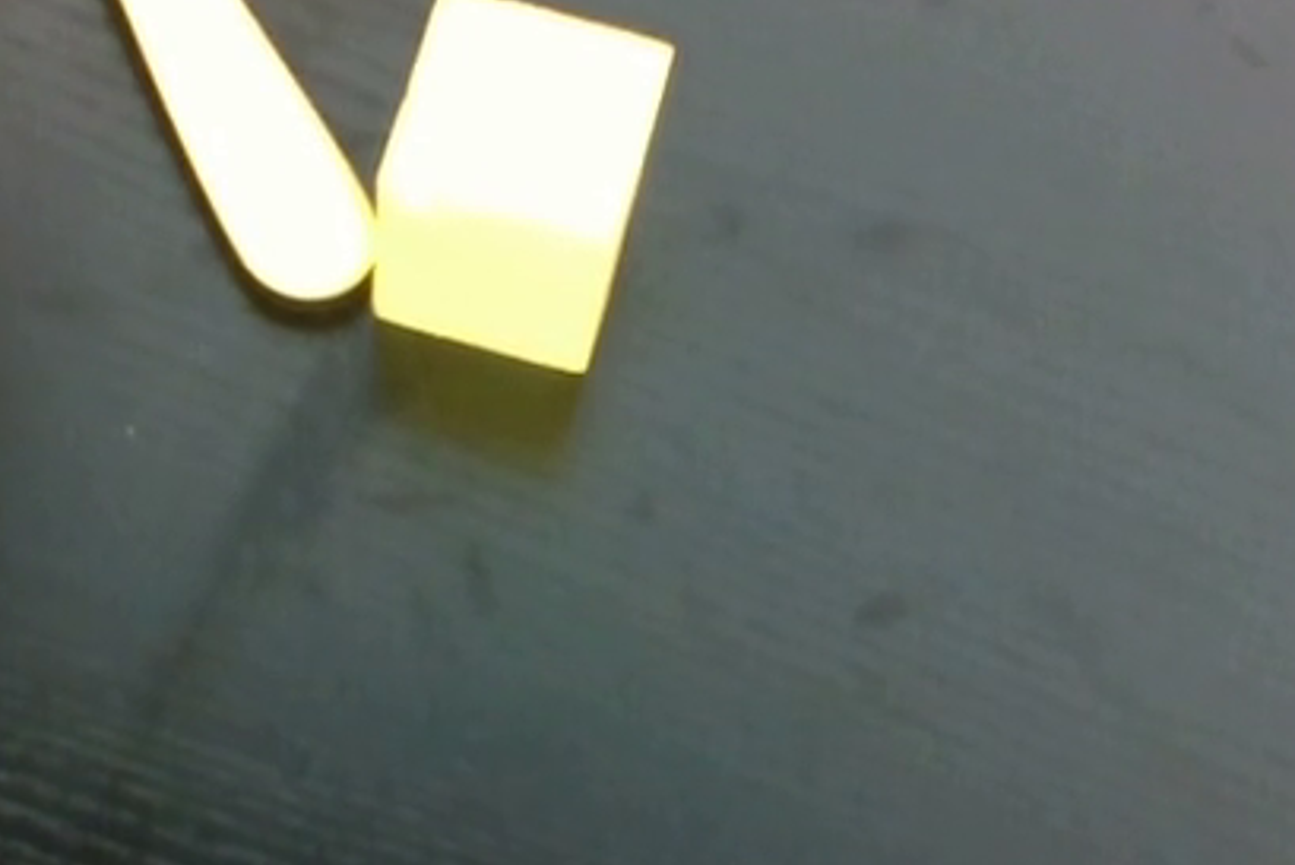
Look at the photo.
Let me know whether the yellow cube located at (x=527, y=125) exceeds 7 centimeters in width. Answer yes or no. no
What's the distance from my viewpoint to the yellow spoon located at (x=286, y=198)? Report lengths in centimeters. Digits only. 30.6
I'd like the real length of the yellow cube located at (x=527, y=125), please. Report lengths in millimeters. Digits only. 50
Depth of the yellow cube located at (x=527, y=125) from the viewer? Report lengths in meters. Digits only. 0.275
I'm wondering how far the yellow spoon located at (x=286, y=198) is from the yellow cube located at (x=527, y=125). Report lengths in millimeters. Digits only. 49
